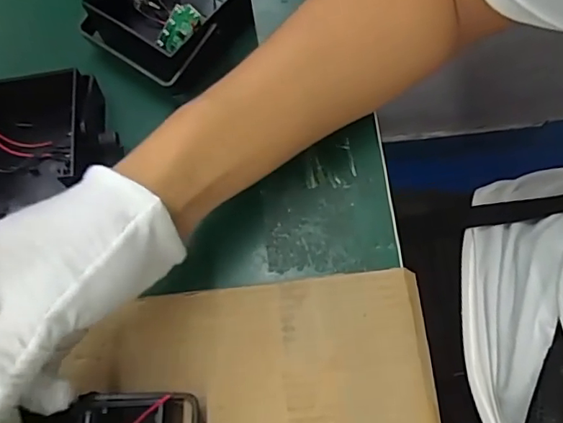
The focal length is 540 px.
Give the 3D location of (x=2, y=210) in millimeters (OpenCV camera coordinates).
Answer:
(-182, -1, 361)

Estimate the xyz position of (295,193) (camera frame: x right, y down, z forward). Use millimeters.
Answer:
(9, -12, 349)

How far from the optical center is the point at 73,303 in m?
0.22

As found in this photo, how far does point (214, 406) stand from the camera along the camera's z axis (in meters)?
0.30

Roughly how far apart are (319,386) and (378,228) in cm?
10.1

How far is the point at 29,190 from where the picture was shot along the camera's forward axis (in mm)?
364

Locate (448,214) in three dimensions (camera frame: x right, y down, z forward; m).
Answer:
(0.161, 0.003, 0.510)

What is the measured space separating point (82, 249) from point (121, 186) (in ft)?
0.11

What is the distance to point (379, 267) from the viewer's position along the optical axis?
1.062ft

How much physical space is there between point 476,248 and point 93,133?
13.14 inches

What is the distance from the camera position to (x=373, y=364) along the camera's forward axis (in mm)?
304

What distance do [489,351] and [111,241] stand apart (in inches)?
13.32

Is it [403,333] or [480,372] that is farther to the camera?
[480,372]

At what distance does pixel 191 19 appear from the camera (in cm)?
35.2

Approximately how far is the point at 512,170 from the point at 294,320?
1.07 metres

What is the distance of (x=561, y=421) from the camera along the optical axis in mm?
371

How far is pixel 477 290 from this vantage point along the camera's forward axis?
47.0cm

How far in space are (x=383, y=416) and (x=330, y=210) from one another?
0.407ft

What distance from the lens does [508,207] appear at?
18.66 inches

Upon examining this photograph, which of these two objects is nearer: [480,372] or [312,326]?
[312,326]

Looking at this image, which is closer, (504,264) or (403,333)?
(403,333)

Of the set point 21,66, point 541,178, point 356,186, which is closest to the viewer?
point 356,186

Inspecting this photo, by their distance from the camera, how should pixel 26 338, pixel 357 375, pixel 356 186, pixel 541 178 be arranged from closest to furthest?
pixel 26 338 < pixel 357 375 < pixel 356 186 < pixel 541 178
